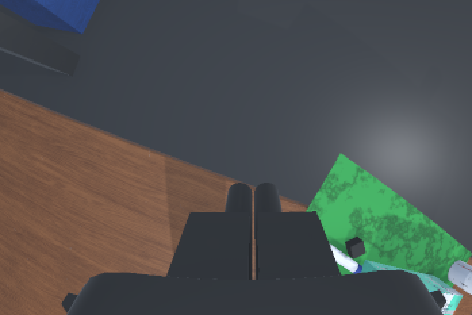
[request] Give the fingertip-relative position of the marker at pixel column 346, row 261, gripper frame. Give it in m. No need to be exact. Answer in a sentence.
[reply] In the tool frame, the marker at pixel column 346, row 261 is offset from the fingertips by 0.16 m right, 0.23 m down and 0.20 m forward.
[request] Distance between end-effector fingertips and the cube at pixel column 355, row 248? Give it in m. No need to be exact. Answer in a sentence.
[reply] The cube at pixel column 355, row 248 lies roughly 0.33 m from the fingertips.
